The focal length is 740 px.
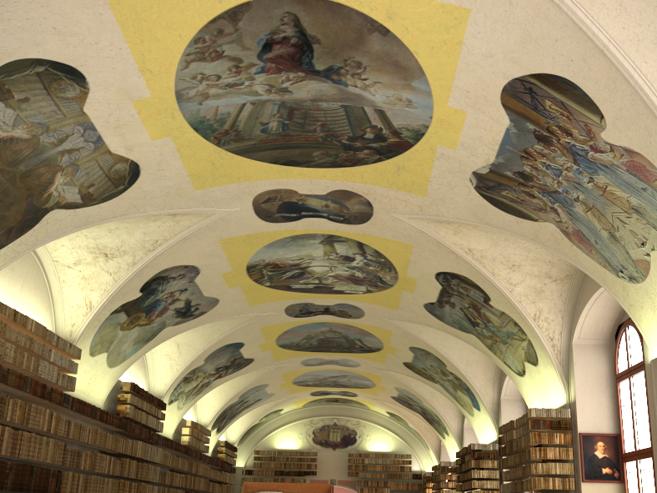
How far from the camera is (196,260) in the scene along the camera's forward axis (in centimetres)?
1686

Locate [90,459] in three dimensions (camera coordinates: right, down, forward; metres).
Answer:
(-5.34, 4.78, 16.65)

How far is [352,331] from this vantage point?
2460 cm

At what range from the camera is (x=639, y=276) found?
10.9 metres

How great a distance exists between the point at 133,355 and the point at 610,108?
14.3 m

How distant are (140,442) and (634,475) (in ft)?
42.4

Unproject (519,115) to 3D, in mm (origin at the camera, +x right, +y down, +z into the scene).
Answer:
(2625, -1792, 10122)

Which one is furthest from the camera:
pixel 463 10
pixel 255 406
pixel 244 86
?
pixel 255 406

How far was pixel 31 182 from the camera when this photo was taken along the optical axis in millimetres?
11410

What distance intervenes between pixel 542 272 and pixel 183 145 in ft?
25.5

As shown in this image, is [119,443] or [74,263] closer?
[74,263]

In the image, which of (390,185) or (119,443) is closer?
(390,185)

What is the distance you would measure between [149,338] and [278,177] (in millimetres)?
7784

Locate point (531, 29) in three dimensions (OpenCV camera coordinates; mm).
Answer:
(2346, -2499, 8567)

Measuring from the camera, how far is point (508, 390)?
22.9m

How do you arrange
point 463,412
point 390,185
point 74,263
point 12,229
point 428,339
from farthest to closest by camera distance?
point 463,412
point 428,339
point 74,263
point 390,185
point 12,229

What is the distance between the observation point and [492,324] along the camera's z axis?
58.2ft

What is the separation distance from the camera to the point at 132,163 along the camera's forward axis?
12275 millimetres

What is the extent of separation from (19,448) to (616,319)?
39.0 ft

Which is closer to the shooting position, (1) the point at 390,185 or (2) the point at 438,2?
(2) the point at 438,2

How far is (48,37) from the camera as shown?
913cm

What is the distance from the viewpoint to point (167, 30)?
31.4ft

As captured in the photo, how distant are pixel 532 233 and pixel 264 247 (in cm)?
663
